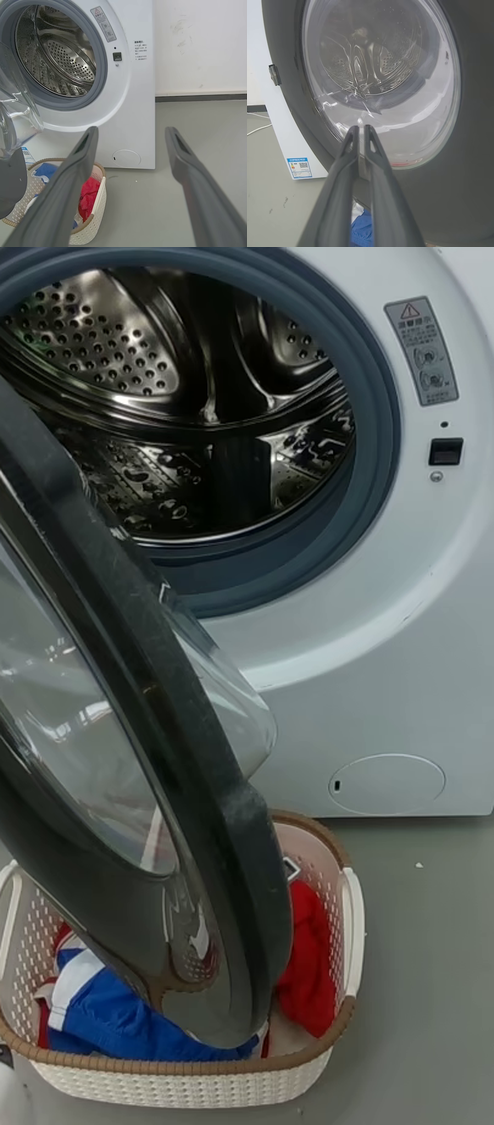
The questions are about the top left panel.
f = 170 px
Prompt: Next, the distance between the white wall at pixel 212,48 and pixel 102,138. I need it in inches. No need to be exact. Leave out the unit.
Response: 31

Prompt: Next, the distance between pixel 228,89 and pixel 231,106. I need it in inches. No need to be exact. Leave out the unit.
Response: 4

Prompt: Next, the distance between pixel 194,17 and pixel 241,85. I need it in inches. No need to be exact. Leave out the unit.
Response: 20

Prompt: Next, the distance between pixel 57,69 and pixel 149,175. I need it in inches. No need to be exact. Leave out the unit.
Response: 27

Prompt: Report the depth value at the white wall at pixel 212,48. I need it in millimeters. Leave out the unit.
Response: 912

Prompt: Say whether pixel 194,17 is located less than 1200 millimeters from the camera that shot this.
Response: yes

